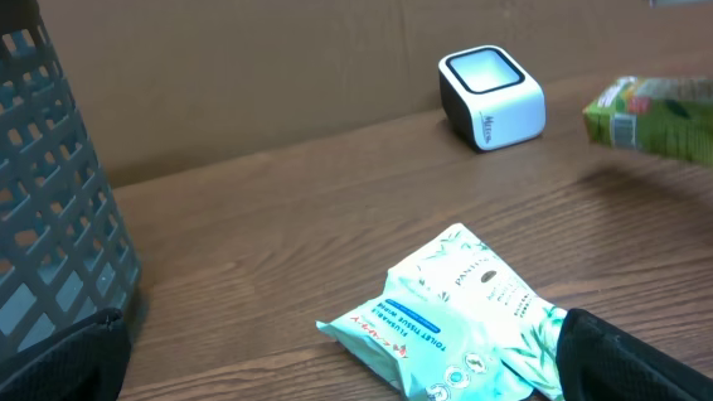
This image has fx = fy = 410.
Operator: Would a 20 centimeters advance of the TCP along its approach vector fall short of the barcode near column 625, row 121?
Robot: Yes.
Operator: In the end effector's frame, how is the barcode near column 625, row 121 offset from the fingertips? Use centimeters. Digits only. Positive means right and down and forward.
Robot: (24.2, 2.8, 25.9)
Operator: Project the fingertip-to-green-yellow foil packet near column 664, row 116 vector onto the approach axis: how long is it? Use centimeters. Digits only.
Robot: 23.8
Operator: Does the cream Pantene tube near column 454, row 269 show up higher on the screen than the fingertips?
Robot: Yes.
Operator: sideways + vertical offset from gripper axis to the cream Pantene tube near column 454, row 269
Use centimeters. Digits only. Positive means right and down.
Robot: (8.5, 10.9)
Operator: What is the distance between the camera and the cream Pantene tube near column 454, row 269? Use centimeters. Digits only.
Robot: 29.2
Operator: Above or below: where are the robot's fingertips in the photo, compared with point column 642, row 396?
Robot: Above.
